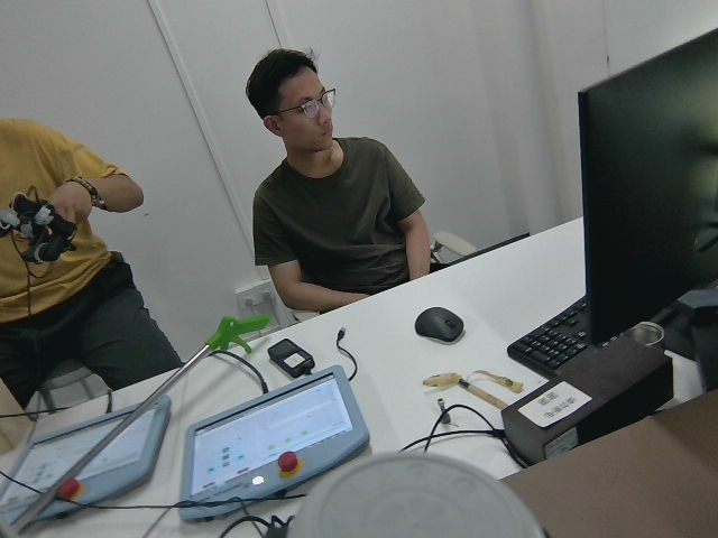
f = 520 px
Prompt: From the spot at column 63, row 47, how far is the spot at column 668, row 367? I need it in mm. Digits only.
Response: 2206

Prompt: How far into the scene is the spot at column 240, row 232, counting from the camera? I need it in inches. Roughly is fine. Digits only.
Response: 93

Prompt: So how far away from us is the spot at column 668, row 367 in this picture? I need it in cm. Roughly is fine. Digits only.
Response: 69

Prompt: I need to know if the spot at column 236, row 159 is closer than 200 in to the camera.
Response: yep

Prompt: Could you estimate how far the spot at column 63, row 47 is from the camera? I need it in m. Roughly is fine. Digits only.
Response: 1.95

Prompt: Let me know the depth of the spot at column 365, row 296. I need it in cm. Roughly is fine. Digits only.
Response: 148

